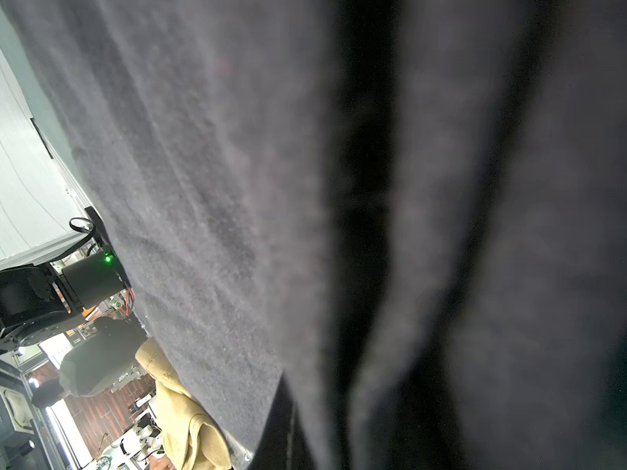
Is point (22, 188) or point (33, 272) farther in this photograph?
point (22, 188)

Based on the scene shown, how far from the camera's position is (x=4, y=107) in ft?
1.29

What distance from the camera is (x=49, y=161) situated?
49.1 cm

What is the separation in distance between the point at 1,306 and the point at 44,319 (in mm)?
39

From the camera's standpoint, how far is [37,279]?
28.9 centimetres

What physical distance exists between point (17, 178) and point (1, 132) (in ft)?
0.30

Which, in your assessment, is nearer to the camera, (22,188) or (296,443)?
(296,443)

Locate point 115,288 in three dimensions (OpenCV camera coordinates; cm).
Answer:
(-27.2, 6.8, 33.8)

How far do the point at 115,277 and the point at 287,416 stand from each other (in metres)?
0.37

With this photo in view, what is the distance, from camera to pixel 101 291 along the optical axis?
32.5 cm

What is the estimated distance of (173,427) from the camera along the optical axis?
1.641 feet

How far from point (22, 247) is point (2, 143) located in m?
0.25

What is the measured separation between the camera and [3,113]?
39.7 cm

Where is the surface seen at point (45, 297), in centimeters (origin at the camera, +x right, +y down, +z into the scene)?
(-32.1, 6.9, 28.7)

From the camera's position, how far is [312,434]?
0.07m

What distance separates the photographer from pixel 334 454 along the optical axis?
0.211 feet
